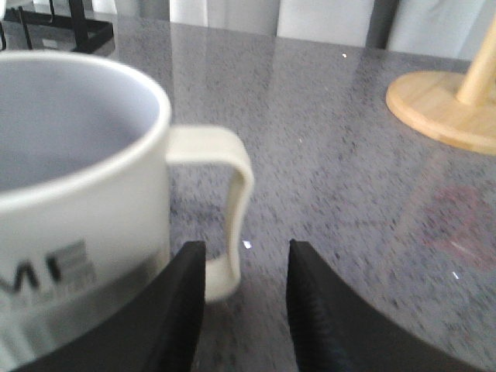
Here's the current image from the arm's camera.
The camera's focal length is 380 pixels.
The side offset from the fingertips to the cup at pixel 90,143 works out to 2.4 inches to the left.
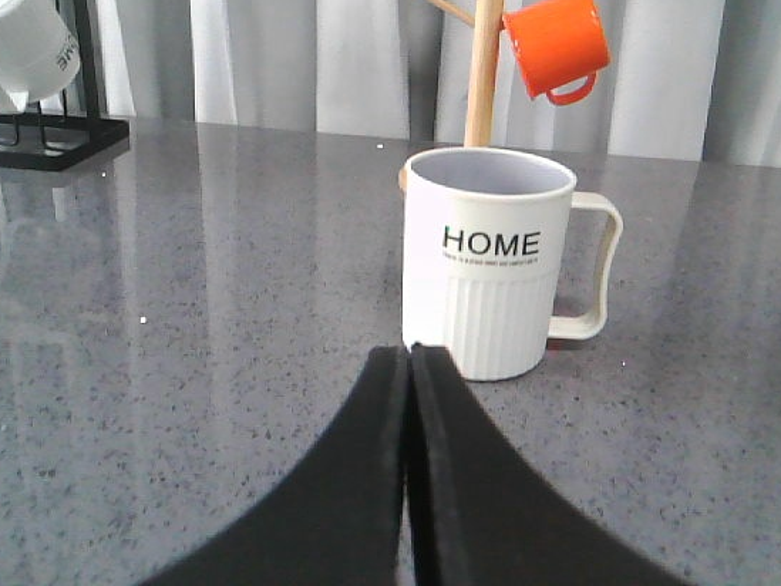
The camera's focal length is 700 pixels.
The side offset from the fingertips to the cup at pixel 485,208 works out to 1.2 inches to the right.
